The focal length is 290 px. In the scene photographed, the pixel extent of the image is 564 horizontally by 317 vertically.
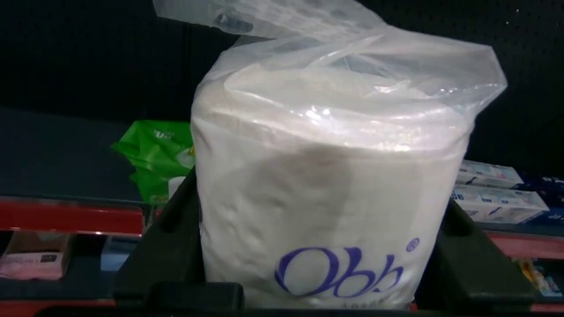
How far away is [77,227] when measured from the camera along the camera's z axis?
1.171 ft

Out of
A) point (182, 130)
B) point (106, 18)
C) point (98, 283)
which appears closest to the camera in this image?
point (182, 130)

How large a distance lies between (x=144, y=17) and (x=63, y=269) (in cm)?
55.7

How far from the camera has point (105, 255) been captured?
646 mm

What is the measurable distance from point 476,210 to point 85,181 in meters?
0.547

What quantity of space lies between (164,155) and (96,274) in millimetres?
539

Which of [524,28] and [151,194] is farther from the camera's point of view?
[524,28]

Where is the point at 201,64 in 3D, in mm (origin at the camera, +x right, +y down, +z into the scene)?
(-144, -167, 517)

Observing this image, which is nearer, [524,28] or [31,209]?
[31,209]

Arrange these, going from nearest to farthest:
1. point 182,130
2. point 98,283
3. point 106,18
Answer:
point 182,130 → point 106,18 → point 98,283

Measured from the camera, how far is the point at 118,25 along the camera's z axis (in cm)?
45.8

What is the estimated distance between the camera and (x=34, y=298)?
1.965 feet

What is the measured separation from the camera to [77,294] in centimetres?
62.1

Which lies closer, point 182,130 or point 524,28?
point 182,130

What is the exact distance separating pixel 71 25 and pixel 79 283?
0.531m

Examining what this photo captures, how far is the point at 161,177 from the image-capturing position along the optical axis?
30.5cm

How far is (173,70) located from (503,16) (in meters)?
0.590

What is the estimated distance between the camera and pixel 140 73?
1.665 feet

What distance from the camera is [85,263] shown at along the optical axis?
2.153 feet

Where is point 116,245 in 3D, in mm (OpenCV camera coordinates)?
(-379, 202, 661)

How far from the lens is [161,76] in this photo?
51.6 cm

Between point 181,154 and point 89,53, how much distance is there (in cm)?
33.2

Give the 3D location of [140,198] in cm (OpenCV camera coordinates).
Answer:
(-17.7, 5.1, 36.1)
